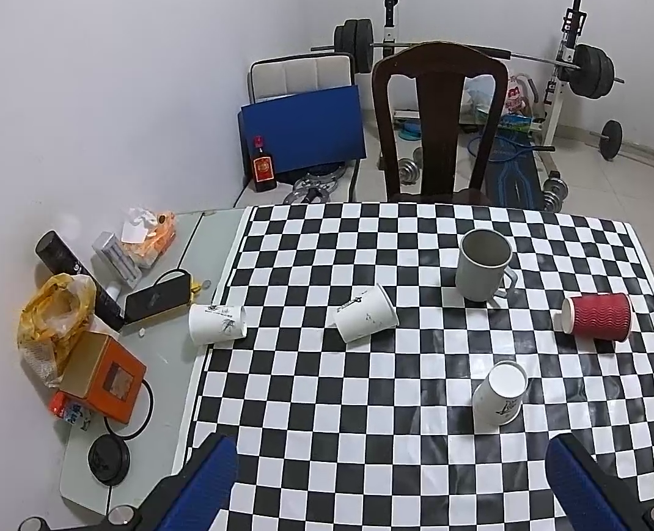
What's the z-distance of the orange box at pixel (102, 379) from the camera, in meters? 0.49
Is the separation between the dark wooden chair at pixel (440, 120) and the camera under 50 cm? nope
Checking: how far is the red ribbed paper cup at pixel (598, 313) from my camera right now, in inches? 18
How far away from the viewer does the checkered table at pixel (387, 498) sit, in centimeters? 41
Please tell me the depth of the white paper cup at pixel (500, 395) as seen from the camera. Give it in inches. 16
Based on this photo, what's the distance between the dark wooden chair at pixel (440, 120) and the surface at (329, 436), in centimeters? 97
